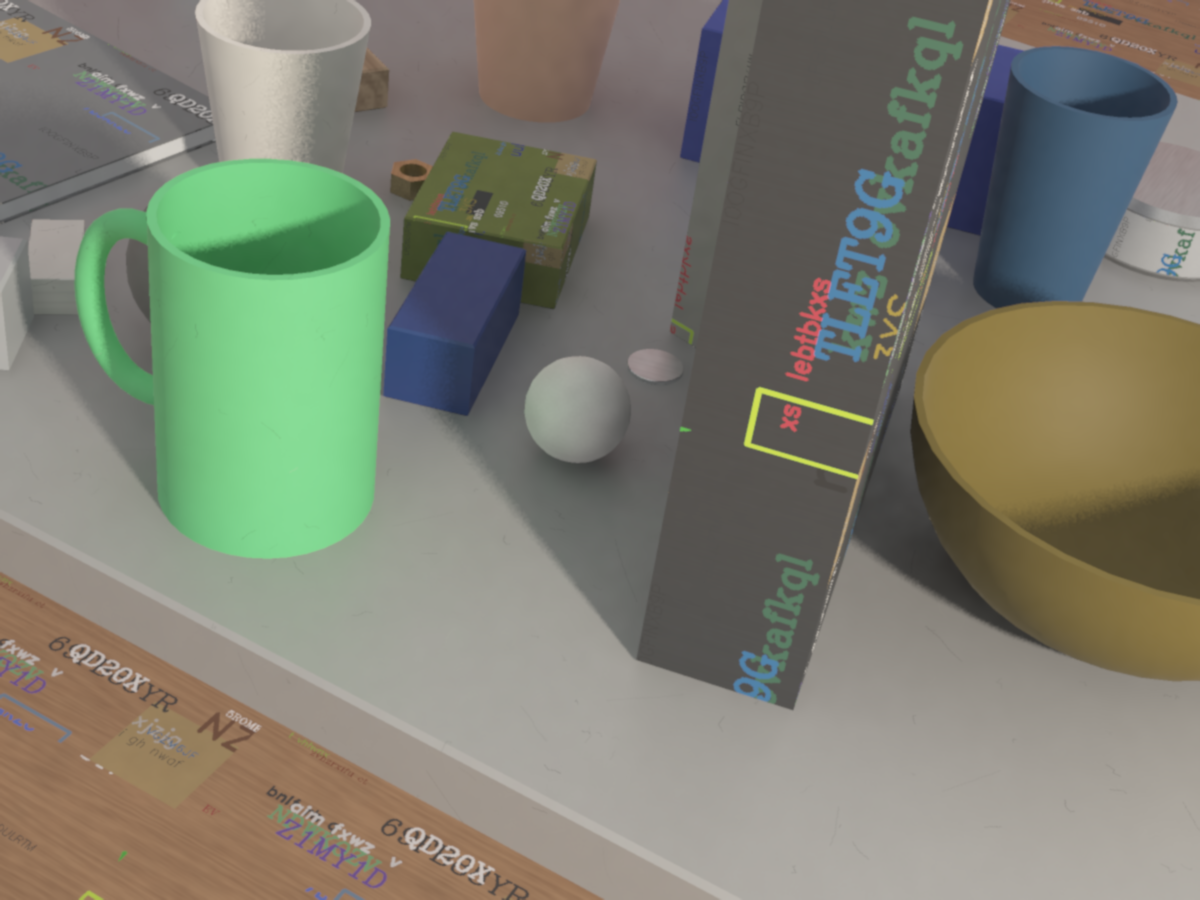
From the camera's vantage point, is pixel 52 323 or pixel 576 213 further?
pixel 576 213

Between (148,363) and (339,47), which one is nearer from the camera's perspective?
(148,363)

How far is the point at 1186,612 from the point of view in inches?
20.31

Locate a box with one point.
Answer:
(504, 208)

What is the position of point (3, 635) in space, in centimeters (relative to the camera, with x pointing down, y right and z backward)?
(17.1, -55.1, -157.7)

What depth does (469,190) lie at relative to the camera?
2.422ft

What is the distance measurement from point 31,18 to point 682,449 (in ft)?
1.707

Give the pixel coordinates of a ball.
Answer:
(577, 409)

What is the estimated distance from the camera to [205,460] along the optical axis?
56.0 cm

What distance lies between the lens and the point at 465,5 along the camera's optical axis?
97.0 centimetres

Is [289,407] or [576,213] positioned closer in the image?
[289,407]

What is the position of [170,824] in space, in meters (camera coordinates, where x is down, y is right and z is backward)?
(0.313, -0.359, -1.430)

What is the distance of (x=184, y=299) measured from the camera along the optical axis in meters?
0.526

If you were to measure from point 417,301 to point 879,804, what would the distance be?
0.264 metres

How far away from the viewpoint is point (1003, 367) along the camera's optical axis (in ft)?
2.124

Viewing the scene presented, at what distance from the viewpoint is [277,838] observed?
4.700 ft

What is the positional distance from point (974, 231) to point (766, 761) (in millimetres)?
378

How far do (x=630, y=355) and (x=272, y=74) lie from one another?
0.189 m

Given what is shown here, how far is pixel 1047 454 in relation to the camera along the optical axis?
65.9 cm
